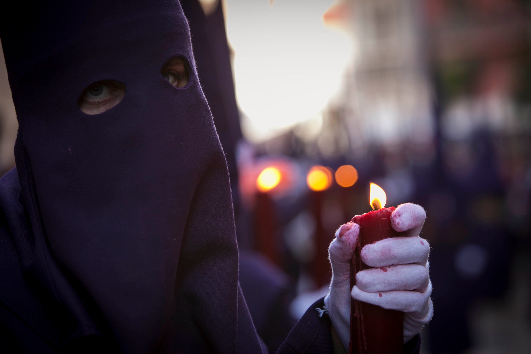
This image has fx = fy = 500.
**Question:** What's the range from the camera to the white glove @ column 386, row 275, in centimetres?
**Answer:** 41.9 cm.

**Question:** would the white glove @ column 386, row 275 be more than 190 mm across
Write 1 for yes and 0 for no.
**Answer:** 0

